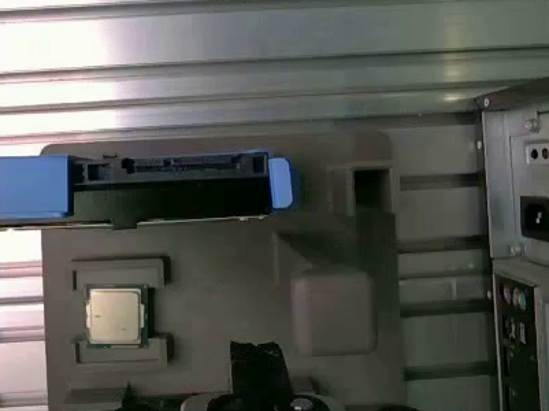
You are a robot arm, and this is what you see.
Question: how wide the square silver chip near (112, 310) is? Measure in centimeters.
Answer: around 3.4cm

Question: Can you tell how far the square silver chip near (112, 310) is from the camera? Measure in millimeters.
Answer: around 312mm

